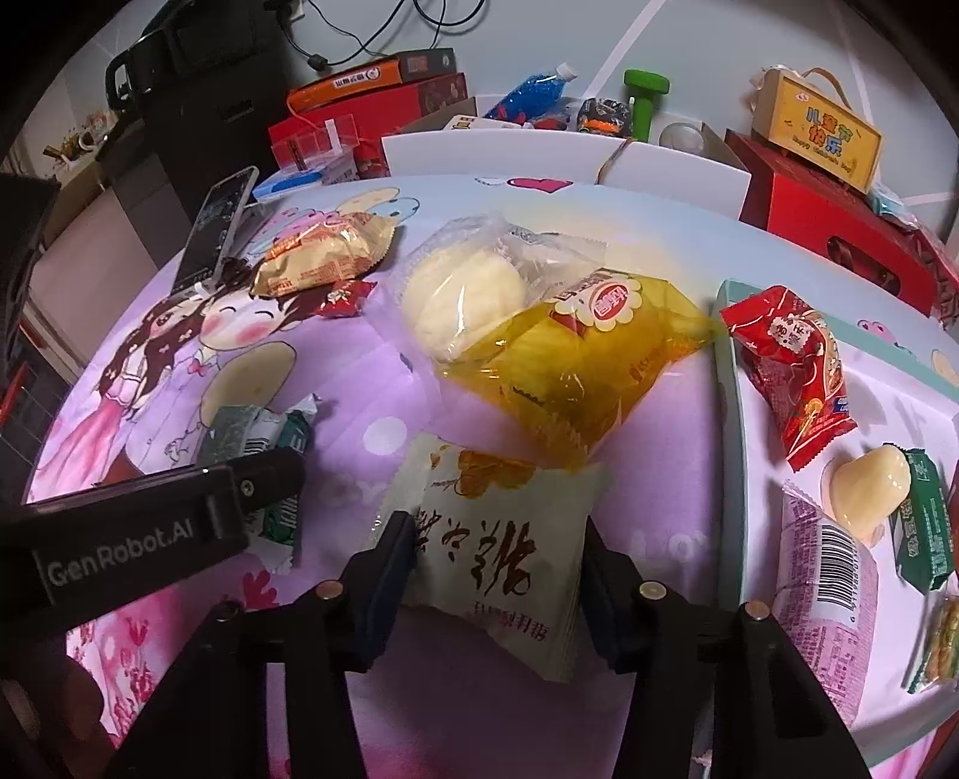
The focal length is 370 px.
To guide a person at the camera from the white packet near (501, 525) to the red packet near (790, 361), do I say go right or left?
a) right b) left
a)
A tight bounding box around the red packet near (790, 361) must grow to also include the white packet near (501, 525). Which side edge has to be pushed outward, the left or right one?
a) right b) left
b)
